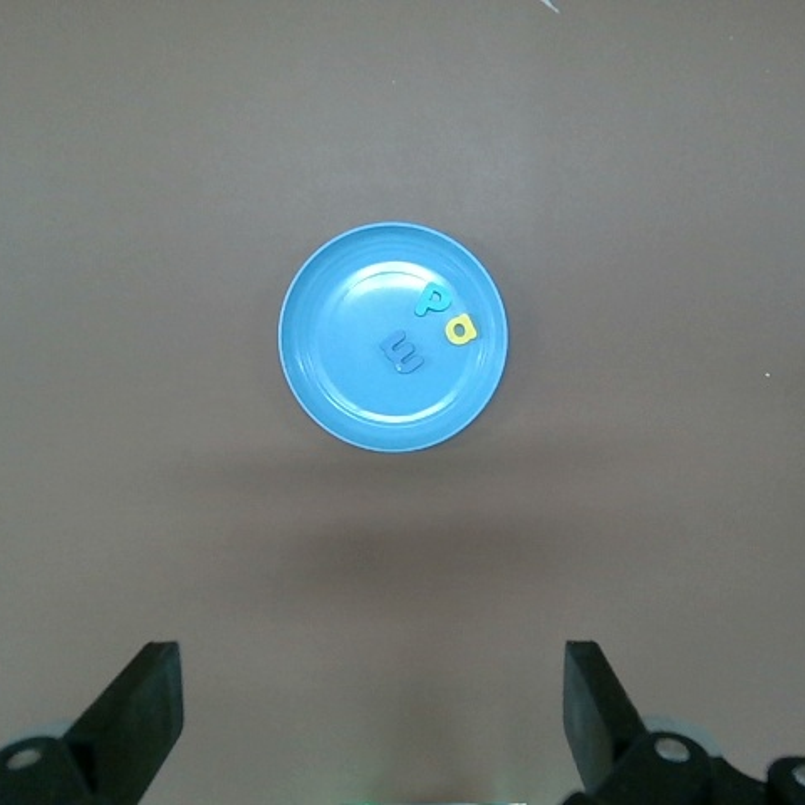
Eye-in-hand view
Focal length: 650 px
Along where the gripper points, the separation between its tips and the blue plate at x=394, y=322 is forty-two centimetres.
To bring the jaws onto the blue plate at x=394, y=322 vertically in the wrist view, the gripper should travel ten centimetres up.
